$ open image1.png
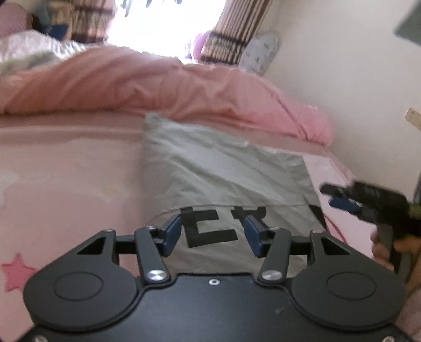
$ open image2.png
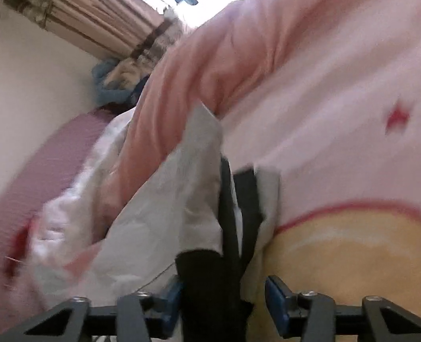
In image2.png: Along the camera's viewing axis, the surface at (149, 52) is 87.0 in out.
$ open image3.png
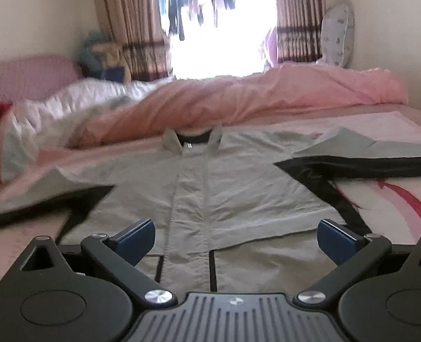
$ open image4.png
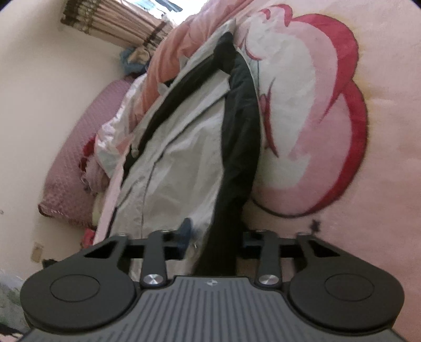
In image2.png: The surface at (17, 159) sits 70.2 in from the camera.
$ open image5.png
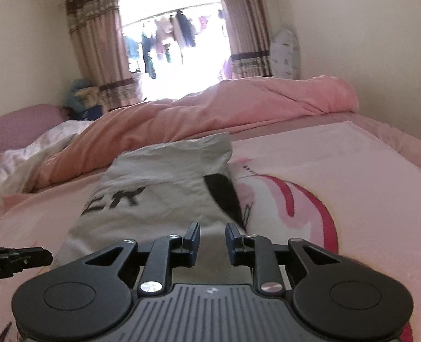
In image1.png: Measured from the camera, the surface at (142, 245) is 3.2 in away.
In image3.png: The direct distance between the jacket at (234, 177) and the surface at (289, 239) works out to 7.6 in.
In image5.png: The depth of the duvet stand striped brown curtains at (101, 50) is 75.2 in.
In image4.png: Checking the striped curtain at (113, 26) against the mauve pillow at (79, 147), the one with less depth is the mauve pillow.
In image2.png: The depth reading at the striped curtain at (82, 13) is 85.2 in.
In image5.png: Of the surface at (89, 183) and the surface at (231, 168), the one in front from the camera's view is the surface at (231, 168).
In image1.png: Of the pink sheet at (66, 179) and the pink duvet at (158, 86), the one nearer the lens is the pink sheet.
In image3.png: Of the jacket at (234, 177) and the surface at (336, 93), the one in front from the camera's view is the jacket at (234, 177).
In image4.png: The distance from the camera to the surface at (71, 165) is 52.3 in.
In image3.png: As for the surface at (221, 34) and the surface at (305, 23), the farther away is the surface at (221, 34).
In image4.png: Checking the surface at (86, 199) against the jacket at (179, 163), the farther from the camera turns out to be the surface at (86, 199).
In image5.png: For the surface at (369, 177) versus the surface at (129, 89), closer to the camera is the surface at (369, 177).
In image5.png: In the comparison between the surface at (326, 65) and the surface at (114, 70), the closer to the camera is the surface at (326, 65).
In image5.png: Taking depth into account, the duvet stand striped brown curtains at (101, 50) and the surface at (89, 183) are 88.9 in apart.
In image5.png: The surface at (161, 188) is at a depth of 11.5 in.
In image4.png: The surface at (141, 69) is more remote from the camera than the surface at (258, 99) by 78.5 in.
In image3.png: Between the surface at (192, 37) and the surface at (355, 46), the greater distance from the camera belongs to the surface at (192, 37).
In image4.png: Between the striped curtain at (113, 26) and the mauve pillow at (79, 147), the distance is 73.4 in.
